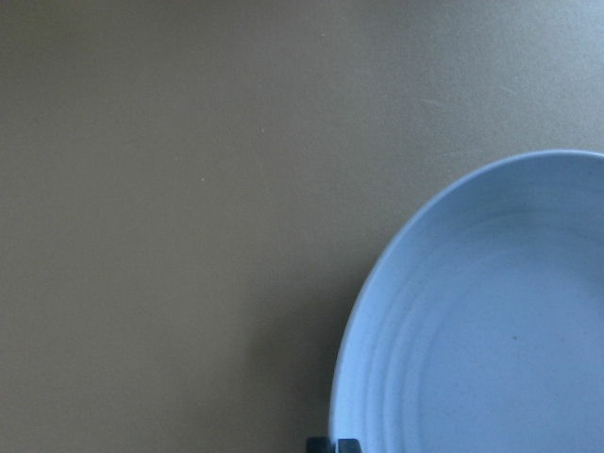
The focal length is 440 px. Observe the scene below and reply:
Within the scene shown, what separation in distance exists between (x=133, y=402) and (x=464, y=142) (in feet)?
0.610

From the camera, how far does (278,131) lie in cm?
19.8

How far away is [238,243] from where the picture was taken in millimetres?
185

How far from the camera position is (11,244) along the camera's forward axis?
16.9 cm

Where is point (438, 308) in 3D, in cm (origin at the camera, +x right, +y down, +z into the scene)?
(5.8, 3.4, 18.8)

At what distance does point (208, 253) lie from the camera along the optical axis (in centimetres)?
18.2

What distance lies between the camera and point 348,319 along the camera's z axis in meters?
0.188

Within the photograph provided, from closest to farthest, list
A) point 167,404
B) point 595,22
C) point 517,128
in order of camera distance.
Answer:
point 167,404
point 517,128
point 595,22

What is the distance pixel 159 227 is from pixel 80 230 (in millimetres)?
30

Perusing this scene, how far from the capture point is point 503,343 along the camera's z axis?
0.192 metres

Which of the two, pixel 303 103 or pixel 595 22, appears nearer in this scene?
pixel 303 103

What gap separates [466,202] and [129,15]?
169mm

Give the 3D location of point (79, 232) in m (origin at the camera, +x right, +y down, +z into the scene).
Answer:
(-0.089, 0.001, 0.175)

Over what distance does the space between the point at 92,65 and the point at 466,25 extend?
0.598ft

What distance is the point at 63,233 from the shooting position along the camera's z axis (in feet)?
0.569

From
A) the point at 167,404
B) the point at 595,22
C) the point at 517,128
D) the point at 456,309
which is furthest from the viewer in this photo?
the point at 595,22

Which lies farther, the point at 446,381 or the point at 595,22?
the point at 595,22

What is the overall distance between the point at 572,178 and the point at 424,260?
0.245 ft

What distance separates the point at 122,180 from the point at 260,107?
68 mm

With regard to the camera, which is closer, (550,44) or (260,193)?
(260,193)

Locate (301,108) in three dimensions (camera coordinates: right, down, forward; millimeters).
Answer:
(0, -56, 202)

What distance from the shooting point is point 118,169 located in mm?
182

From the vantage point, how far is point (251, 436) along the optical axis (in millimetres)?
172
